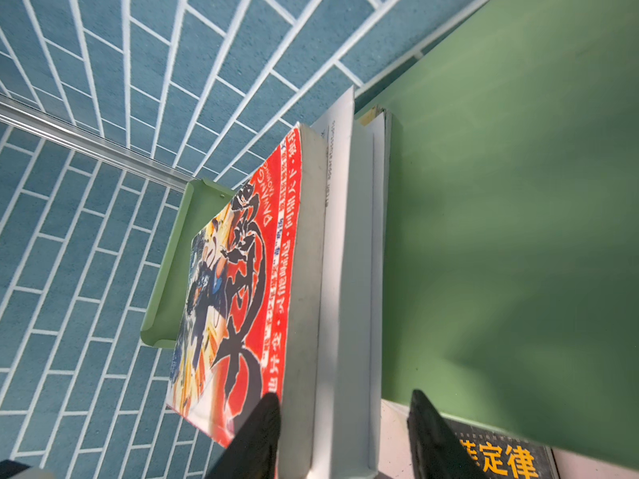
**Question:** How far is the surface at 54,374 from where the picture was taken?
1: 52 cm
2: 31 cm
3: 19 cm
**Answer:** 1

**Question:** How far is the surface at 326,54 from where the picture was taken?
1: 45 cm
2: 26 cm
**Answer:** 2

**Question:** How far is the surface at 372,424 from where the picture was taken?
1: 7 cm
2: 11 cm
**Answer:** 2

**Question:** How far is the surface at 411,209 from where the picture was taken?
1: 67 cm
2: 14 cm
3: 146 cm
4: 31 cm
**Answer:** 2

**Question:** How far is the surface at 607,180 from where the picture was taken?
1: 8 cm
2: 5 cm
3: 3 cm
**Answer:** 1

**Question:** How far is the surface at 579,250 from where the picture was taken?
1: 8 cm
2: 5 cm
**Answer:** 1

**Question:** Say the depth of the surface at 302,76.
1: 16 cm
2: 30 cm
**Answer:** 2

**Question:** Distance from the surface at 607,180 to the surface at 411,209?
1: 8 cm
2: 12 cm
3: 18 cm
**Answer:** 1

